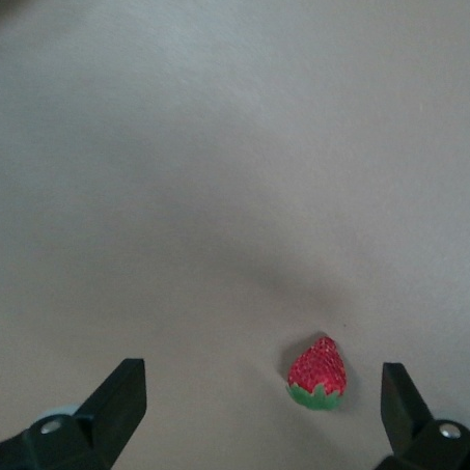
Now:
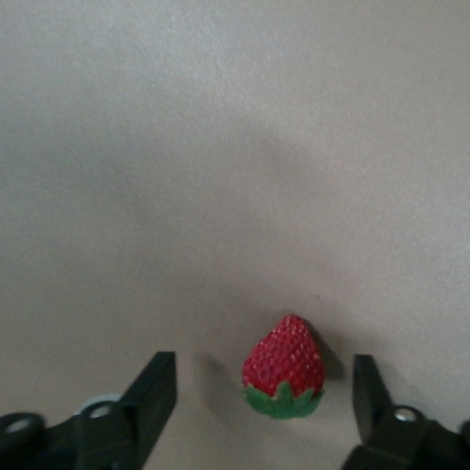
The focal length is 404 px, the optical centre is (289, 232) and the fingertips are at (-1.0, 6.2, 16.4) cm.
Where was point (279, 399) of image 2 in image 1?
[315, 396]
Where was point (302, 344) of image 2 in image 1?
[333, 359]
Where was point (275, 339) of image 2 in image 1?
[314, 354]
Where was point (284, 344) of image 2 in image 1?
[321, 358]
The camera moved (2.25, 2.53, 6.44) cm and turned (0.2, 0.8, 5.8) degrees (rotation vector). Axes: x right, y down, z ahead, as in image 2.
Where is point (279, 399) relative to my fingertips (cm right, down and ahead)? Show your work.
Same point in image 1: (315, 396)
Lens distortion: small
Without the rotation = (315, 396) rotated by (-0.2, -0.8, -5.8) degrees = (326, 394)
Parallax in x = 326 − 279 = 47 px
Pixels from centre = 326 − 289 = 37 px
Depth = (focal length × move right − pixels from centre × move ahead) ÷ parallax = (404 × 2.25 − 37 × 6.44) ÷ 47 = (909 − 238.28) ÷ 47 = 670.72 ÷ 47 = 14.3 cm
Right of the camera = (x − centre x) × depth ÷ focal length = (279 − 289) × 14.3 ÷ 404 = -0.4 cm
Down from the camera = (y − centre y) × depth ÷ focal length = (399 − 232) × 14.3 ÷ 404 = 5.9 cm
From the fingertips = (right, down, depth) − fingertips = (-0.4, 5.9, 14.3) − (-1.0, 6.2, 16.4) = (0.6, -0.3, -2.1) cm
Between the fingers? yes
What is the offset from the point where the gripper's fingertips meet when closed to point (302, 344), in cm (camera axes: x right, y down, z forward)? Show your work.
Same point in image 1: (333, 359)
Lens distortion: small
Without the rotation = (333, 359) rotated by (-0.2, -0.8, -5.8) degrees = (340, 356)
Parallax in x = 340 − 302 = 38 px
Pixels from centre = 340 − 289 = 51 px
Depth = (focal length × move right − pixels from centre × move ahead) ÷ parallax = (404 × 2.25 − 51 × 6.44) ÷ 38 = (909 − 328.44) ÷ 38 = 580.56 ÷ 38 = 15.3 cm
Right of the camera = (x − centre x) × depth ÷ focal length = (302 − 289) × 15.3 ÷ 404 = 0.5 cm
Down from the camera = (y − centre y) × depth ÷ focal length = (344 − 232) × 15.3 ÷ 404 = 4.2 cm
From the fingertips = (right, down, depth) − fingertips = (0.5, 4.2, 15.3) − (-1.0, 6.2, 16.4) = (1.5, -2.0, -1.1) cm
Between the fingers? no
